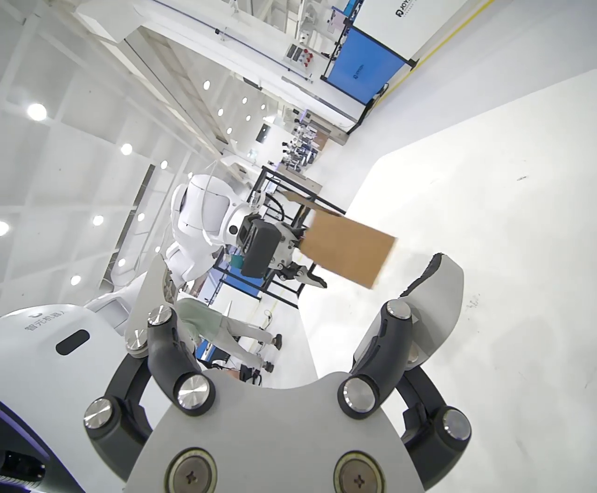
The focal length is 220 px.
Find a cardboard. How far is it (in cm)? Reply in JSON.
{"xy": [349, 249], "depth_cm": 31.0}
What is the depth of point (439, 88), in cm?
190.8
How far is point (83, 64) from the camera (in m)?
2.842
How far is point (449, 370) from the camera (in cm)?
23.2
